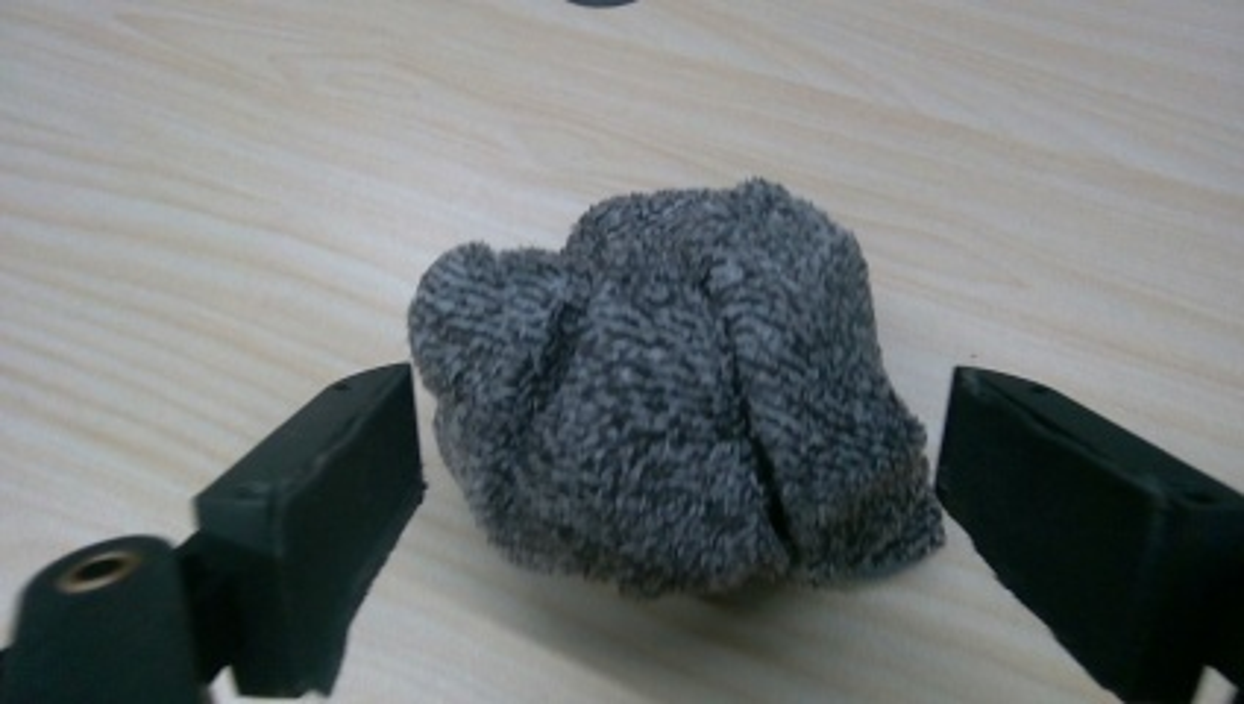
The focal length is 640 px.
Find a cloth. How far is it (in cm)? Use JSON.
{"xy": [676, 388], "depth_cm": 10.2}
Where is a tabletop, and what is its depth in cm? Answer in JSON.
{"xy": [221, 221], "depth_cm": 20.4}
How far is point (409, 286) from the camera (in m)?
0.190
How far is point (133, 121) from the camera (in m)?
0.225
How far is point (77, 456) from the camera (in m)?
0.173
